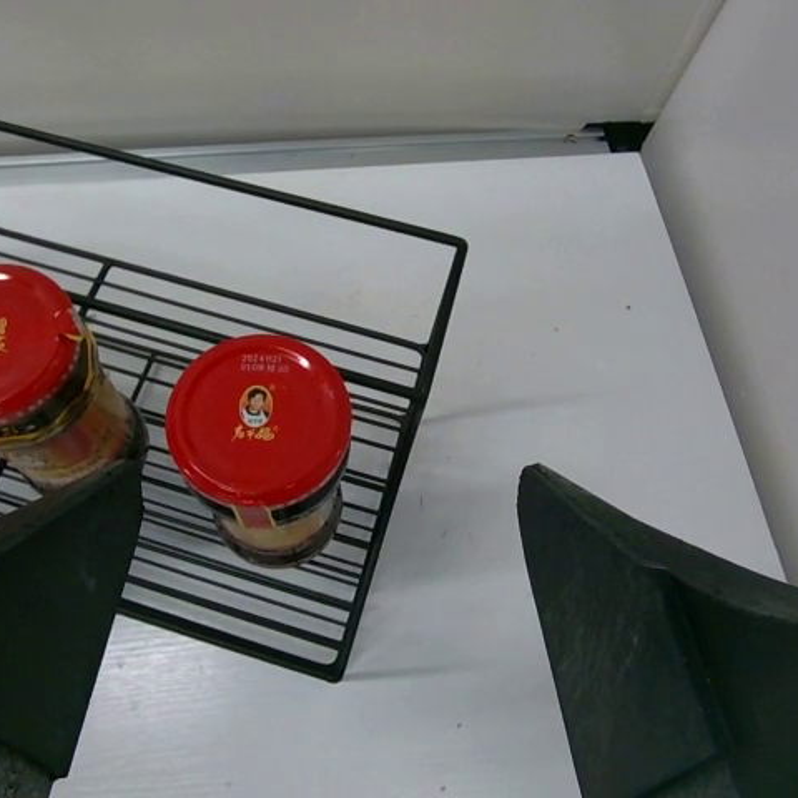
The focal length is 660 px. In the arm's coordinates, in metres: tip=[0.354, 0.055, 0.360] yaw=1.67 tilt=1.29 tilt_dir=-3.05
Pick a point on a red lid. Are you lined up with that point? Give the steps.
Red lid: pixel (258, 408)
Spot straight below the gripper: (341, 620)
Gap right in the picture ≈ -0.028 m
Gap up in the picture ≈ 0.046 m
Picture right, in the arm's axes = (cos(yaw), sin(yaw)) = (cos(1.67), sin(1.67)) = (-0.099, 0.995)
Picture up, in the arm's axes = (-sin(yaw), cos(yaw)) = (-0.995, -0.099)
Move = gap right * picture right + gap up * picture up = -0.028 * (-0.099, 0.995) + 0.046 * (-0.995, -0.099) = (-0.043, -0.032) m
Goal = tip + move = (0.354, 0.055) + (-0.043, -0.032) = (0.311, 0.023) m
Length of the move = sqrt((-0.043)^2 + (-0.032)^2) = 0.054 m
Lined up (within 0.02 m)? 0.054 >= 0.02, so no
